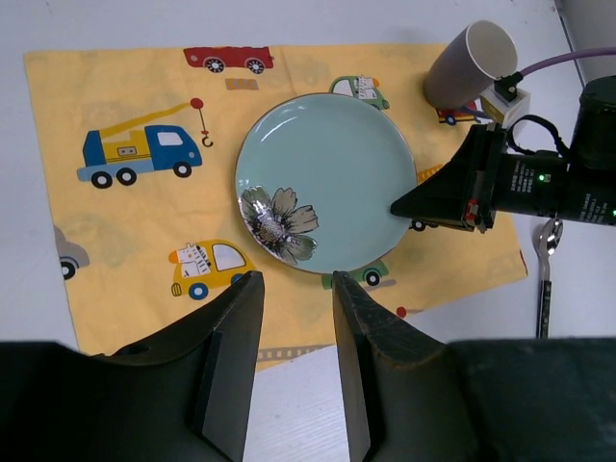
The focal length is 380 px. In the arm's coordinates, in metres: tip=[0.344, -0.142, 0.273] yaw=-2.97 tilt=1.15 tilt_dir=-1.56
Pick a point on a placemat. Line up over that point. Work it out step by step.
Placemat: pixel (141, 129)
Going straight down, the gripper lands at: (220, 308)
Error right in the image ≈ -0.090 m
Error up in the image ≈ 0.182 m
Image right, in the arm's axes = (cos(yaw), sin(yaw)) = (cos(-2.97), sin(-2.97)) = (-0.985, -0.171)
Image up, in the arm's axes = (-sin(yaw), cos(yaw)) = (0.171, -0.985)
Move = error right * image right + error up * image up = -0.090 * (-0.985, -0.171) + 0.182 * (0.171, -0.985) = (0.120, -0.164) m
Target = tip + move = (0.344, -0.142) + (0.120, -0.164) = (0.464, -0.306) m
Distance to move = sqrt(0.120^2 + (-0.164)^2) = 0.203 m
Lined up before moving (within 0.02 m)? 0.203 >= 0.02, so no
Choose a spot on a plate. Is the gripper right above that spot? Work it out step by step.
Plate: pixel (325, 164)
Going straight down, the gripper lands at: (220, 308)
Error right in the image ≈ 0.115 m
Error up in the image ≈ 0.172 m
Image right, in the arm's axes = (cos(yaw), sin(yaw)) = (cos(-2.97), sin(-2.97)) = (-0.985, -0.171)
Image up, in the arm's axes = (-sin(yaw), cos(yaw)) = (0.171, -0.985)
Move = error right * image right + error up * image up = 0.115 * (-0.985, -0.171) + 0.172 * (0.171, -0.985) = (-0.084, -0.189) m
Target = tip + move = (0.344, -0.142) + (-0.084, -0.189) = (0.260, -0.331) m
Distance to move = sqrt((-0.084)^2 + (-0.189)^2) = 0.207 m
Lined up (within 0.02 m)? 0.207 >= 0.02, so no
